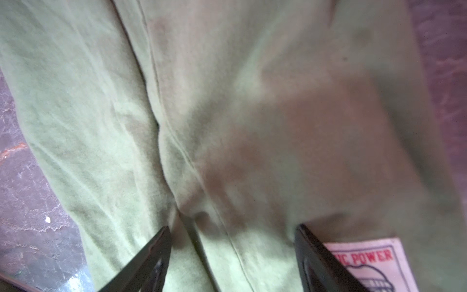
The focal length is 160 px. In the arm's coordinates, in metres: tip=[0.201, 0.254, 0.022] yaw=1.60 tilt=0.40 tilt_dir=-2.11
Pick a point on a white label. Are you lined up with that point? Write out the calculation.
White label: pixel (375, 260)
Going straight down, the gripper lands at: (230, 231)
Gap right in the image ≈ 0.075 m
Gap up in the image ≈ -0.004 m
Image right, in the arm's axes = (cos(yaw), sin(yaw)) = (cos(1.60), sin(1.60)) = (-0.029, 1.000)
Image up, in the arm's axes = (-sin(yaw), cos(yaw)) = (-1.000, -0.029)
Move = gap right · image right + gap up · image up = 0.075 · (-0.029, 1.000) + (-0.004) · (-1.000, -0.029) = (0.002, 0.075) m
Target = tip + move = (0.201, 0.254) + (0.002, 0.075) = (0.203, 0.329) m
Distance to move = √(0.002² + 0.075²) = 0.075 m
Lined up (within 0.02 m)? 0.075 ≥ 0.02, so no
